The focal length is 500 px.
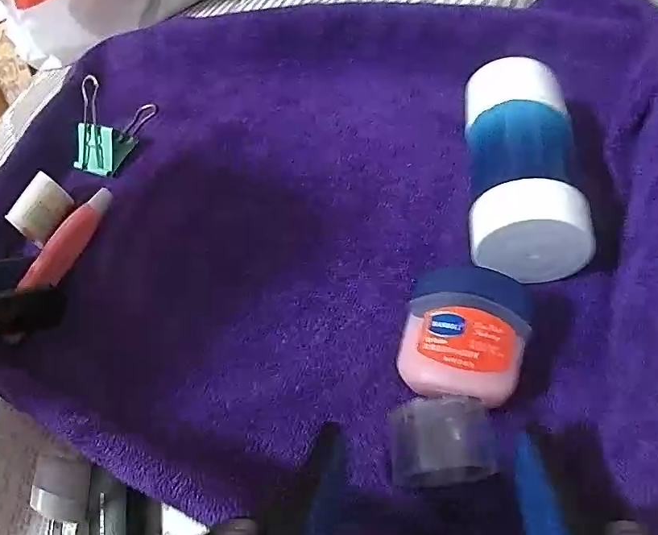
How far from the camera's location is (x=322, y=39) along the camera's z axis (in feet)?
0.730

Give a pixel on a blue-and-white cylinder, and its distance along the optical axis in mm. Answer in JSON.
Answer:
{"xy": [523, 174], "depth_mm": 130}

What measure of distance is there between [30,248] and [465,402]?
0.820 feet

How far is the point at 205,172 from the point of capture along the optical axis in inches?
8.77

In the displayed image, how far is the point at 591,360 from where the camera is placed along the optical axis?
0.127 m

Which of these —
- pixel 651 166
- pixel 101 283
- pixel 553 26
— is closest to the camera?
pixel 651 166

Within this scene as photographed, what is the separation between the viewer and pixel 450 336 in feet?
0.413

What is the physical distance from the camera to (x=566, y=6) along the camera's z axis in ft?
0.565

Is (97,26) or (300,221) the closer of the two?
(300,221)

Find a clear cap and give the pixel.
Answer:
(440, 439)

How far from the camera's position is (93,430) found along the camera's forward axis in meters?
0.131

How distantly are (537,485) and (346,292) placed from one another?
0.306ft

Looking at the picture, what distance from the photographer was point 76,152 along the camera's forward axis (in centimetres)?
27.5

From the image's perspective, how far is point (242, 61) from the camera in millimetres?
248

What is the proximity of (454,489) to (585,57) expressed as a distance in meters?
0.165

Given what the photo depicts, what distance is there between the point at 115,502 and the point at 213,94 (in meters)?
0.203

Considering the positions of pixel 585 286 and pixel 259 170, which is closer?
pixel 585 286

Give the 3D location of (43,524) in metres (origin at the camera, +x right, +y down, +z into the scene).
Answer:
(-0.127, 0.100, 0.163)

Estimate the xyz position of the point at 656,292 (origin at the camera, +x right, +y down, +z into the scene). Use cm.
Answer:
(8.2, 0.5, 10.5)

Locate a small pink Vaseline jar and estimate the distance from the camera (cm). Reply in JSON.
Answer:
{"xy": [464, 340], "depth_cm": 12.4}
